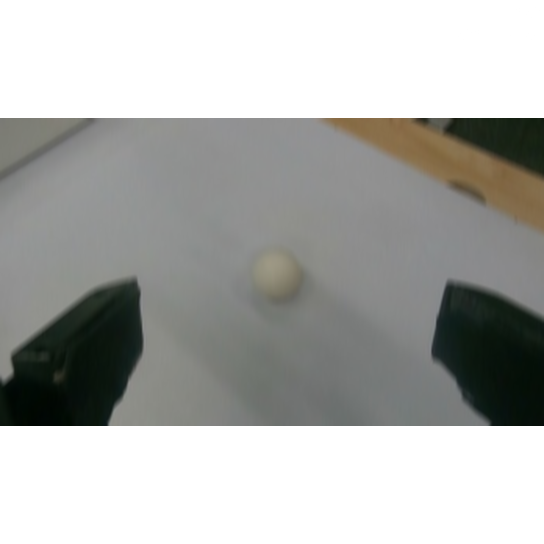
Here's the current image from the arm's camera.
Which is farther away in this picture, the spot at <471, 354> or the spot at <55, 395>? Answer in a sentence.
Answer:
Comparing how far the spot at <471, 354> and the spot at <55, 395> are from the camera, the farther is the spot at <471, 354>.
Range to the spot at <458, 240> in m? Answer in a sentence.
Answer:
The spot at <458, 240> sits 0.315m from the camera.
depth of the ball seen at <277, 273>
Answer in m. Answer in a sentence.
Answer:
The camera sees the ball seen at <277, 273> at a depth of 0.251m.
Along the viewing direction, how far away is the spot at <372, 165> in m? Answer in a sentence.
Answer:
The depth of the spot at <372, 165> is 0.358m.
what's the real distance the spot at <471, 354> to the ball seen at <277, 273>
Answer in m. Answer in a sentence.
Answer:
Taking depth into account, the spot at <471, 354> and the ball seen at <277, 273> are 0.177m apart.
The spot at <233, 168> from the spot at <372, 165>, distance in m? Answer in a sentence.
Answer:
The estimated distance from the spot at <372, 165> to the spot at <233, 168> is 0.143m.
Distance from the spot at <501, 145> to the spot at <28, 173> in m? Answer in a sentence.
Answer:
The spot at <28, 173> and the spot at <501, 145> are 1.577m apart.
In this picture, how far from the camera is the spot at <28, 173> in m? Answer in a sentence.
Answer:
Measured from the camera, the spot at <28, 173> is 0.333m away.
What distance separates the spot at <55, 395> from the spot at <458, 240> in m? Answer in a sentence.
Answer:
Taking depth into account, the spot at <55, 395> and the spot at <458, 240> are 0.334m apart.
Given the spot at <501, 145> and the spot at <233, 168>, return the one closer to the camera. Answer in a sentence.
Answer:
Of the spot at <501, 145> and the spot at <233, 168>, the lower depth value goes to the spot at <233, 168>.
